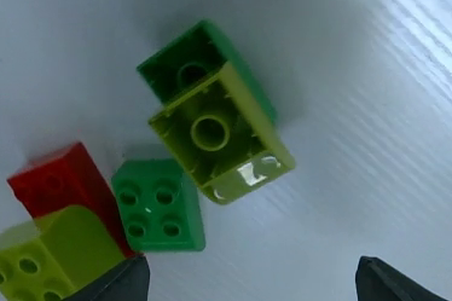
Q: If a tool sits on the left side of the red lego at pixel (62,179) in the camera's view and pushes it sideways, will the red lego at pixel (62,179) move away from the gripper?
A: no
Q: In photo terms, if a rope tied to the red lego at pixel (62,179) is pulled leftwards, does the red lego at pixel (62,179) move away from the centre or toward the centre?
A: away from the centre
